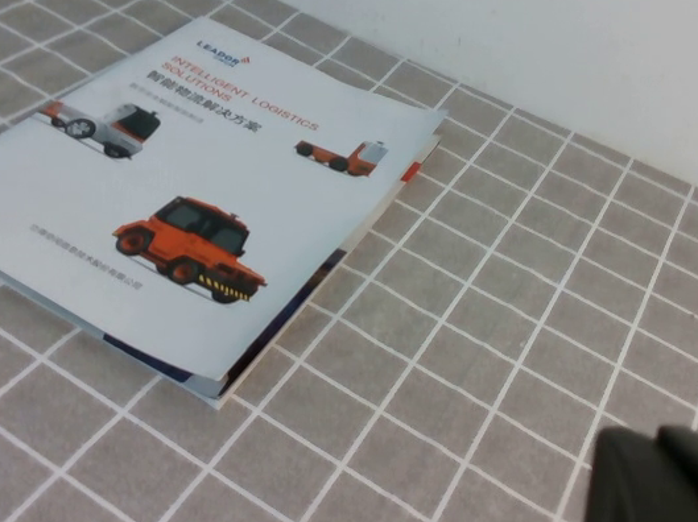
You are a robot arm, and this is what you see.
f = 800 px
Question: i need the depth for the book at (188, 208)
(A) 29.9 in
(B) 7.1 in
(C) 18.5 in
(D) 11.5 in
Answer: C

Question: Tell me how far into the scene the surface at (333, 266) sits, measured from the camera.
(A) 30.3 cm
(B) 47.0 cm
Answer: B

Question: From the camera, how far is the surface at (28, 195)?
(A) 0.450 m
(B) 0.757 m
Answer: A

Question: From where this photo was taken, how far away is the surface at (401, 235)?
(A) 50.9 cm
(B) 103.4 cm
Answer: A

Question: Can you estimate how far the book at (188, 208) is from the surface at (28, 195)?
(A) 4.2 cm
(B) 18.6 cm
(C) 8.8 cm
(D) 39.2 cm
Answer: C

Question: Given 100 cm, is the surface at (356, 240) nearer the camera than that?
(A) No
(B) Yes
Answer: B

